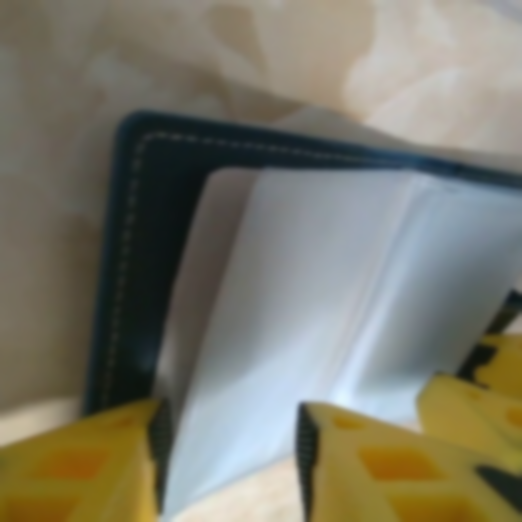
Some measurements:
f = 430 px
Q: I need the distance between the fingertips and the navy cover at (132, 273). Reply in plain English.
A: 0.041 m from the fingertips.
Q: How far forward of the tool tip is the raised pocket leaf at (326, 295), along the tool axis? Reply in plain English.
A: Roughly 0.022 m.
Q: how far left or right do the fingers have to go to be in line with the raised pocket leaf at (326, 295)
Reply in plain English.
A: Should be 0.022 m to the right.
